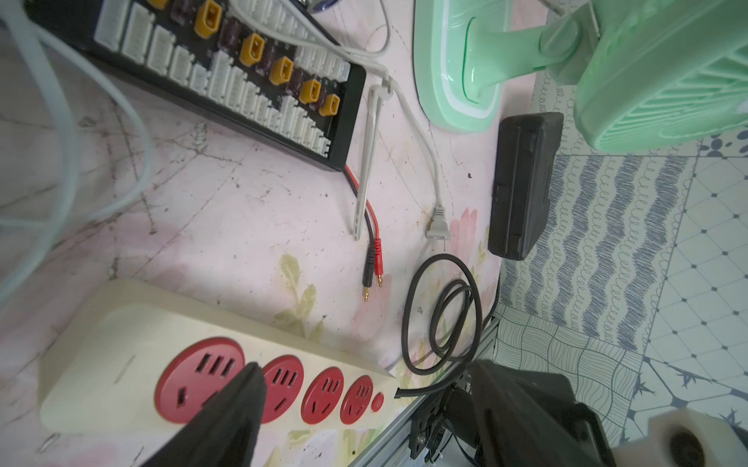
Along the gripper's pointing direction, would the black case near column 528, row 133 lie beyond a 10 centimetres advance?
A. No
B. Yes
B. Yes
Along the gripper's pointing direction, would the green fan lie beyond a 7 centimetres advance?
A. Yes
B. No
A. Yes
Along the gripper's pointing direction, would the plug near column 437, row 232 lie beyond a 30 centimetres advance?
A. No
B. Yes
A. No
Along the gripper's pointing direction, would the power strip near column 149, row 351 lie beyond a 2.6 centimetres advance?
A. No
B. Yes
A. No
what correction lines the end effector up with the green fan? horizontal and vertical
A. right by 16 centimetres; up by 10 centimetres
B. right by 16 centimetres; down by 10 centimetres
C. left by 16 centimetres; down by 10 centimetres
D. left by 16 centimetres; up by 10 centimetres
A. right by 16 centimetres; up by 10 centimetres
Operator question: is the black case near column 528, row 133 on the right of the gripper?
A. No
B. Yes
B. Yes
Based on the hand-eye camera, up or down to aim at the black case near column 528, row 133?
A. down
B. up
B. up
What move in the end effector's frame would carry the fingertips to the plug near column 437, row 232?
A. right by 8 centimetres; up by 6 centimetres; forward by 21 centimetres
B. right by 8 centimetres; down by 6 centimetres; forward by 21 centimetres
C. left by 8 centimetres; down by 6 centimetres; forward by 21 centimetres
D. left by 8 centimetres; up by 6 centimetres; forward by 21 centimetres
B. right by 8 centimetres; down by 6 centimetres; forward by 21 centimetres
